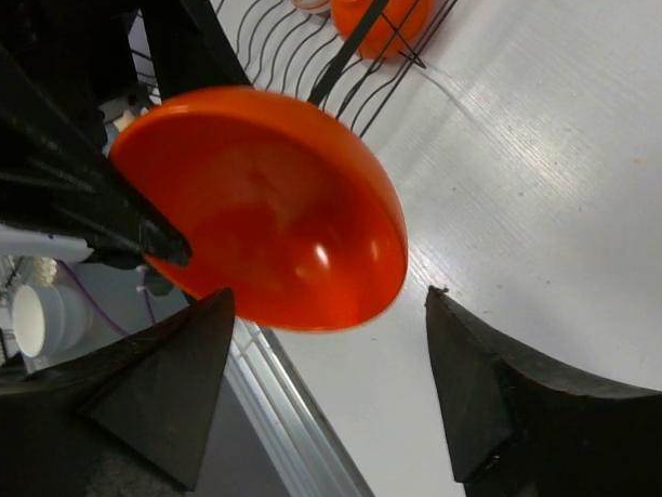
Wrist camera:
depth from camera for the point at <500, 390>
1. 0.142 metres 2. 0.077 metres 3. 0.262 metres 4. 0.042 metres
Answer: 2
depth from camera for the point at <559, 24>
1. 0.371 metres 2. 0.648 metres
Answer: 1
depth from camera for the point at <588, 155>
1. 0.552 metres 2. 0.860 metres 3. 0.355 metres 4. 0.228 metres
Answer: 3
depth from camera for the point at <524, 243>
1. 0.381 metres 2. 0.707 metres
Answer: 1
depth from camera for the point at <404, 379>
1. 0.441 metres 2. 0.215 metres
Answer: 1
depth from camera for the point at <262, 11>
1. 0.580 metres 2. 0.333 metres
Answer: 1
